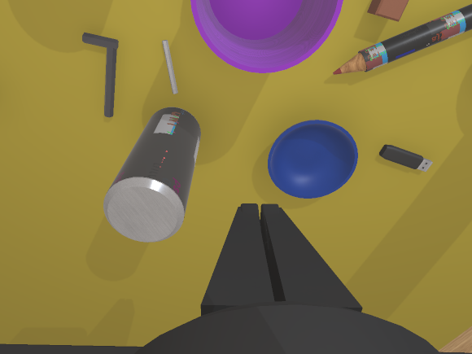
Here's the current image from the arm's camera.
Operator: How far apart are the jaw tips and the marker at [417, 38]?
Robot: 242 mm.
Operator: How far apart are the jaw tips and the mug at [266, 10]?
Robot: 217 mm.
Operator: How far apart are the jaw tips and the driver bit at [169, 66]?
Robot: 220 mm.
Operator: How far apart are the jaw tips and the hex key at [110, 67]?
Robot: 238 mm.
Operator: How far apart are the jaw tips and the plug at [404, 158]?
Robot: 275 mm.
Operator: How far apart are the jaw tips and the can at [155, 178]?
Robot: 109 mm.
